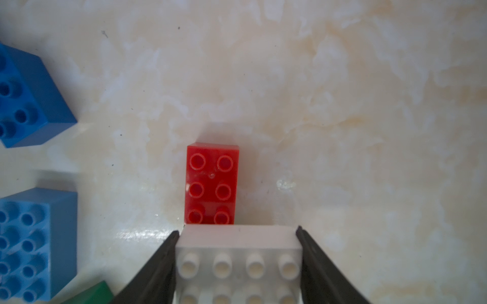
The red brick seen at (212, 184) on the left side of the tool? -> yes
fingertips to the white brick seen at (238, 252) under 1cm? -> no
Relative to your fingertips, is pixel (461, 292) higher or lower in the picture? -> lower
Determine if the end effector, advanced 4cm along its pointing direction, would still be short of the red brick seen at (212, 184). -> no
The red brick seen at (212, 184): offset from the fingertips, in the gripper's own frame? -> left by 1.6cm, then up by 2.4cm, then forward by 1.9cm
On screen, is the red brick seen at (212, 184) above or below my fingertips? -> above
